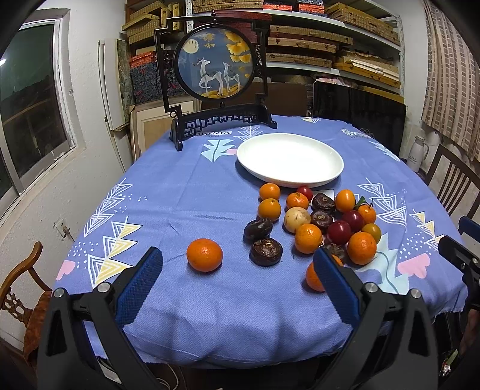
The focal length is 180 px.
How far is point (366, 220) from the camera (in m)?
0.251
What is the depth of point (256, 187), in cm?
36.7
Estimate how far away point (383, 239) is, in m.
0.232
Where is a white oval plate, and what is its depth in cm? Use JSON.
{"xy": [282, 159], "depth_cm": 45.3}
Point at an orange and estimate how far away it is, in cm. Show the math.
Position in the image: (204, 252)
Endpoints: (186, 250), (222, 259)
Apparent span = √((222 - 186)² + (259 - 250)²) = 37 px
True span ≈ 4.4 cm
Depth = focal length × true span / apparent span = 180 × 4.4 / 37 = 21.4 cm
